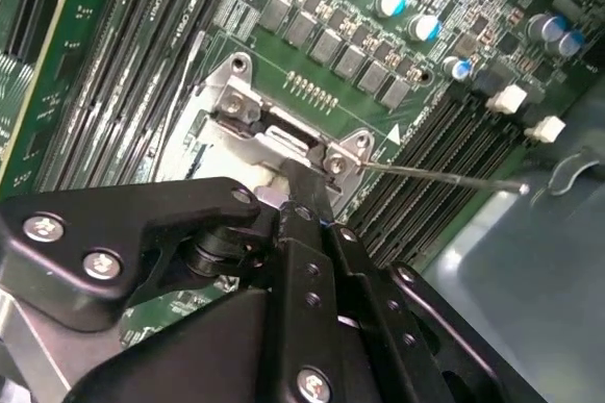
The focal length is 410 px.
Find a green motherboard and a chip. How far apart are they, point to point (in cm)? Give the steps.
Green motherboard: pixel (71, 75), depth ≈ 14.4 cm
Chip: pixel (351, 59), depth ≈ 14.6 cm
Gap in the image plane ≈ 9.9 cm
Depth gap = 14.6 - 14.4 = 0.2 cm
Straight-line distance = √(gap in the image plane² + depth gap²) = √(9.9² + 0.2²) = 9.9 cm
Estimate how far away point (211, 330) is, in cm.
7.3
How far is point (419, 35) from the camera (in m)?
0.14
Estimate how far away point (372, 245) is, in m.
0.18
